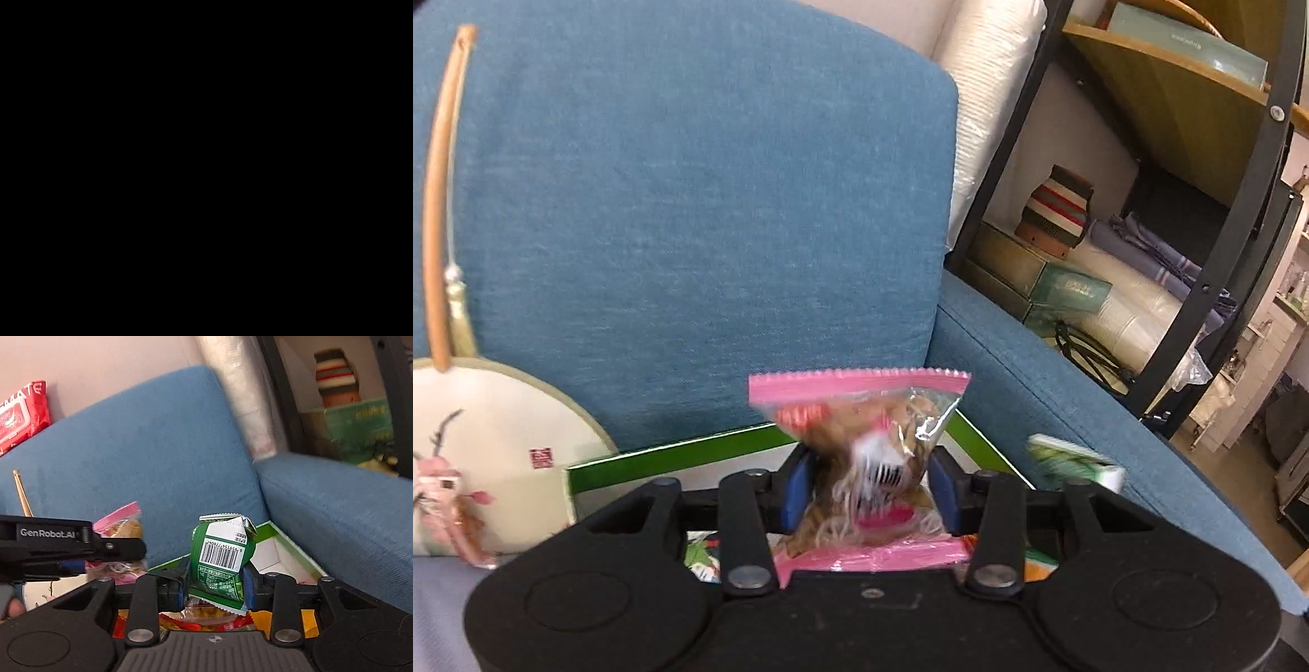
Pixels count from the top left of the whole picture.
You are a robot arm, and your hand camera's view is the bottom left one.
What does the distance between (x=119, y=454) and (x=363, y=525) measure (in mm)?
315

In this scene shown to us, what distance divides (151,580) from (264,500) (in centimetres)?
27.2

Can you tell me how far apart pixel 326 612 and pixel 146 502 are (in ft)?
0.97

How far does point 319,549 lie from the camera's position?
215 millimetres

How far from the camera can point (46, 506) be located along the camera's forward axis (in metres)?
0.33

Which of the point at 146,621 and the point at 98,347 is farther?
the point at 98,347

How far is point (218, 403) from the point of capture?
346 millimetres

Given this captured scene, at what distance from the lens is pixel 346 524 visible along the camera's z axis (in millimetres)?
174

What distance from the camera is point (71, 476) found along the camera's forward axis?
1.112 feet

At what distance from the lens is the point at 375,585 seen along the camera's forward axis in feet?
0.45

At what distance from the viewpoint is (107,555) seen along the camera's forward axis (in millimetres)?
165

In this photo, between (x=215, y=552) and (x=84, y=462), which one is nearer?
(x=215, y=552)

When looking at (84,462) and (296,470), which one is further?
(84,462)

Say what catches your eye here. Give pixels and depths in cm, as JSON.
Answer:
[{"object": "green snack packet", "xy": [222, 549], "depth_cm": 13.3}, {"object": "red wipes pack", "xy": [15, 418], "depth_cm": 33.7}]

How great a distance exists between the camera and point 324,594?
0.07m

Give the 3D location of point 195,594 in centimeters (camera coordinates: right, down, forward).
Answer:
(-0.7, 5.2, 13.8)

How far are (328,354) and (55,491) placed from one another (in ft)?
1.64

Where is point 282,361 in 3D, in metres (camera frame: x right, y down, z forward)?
(0.143, -0.272, 0.406)
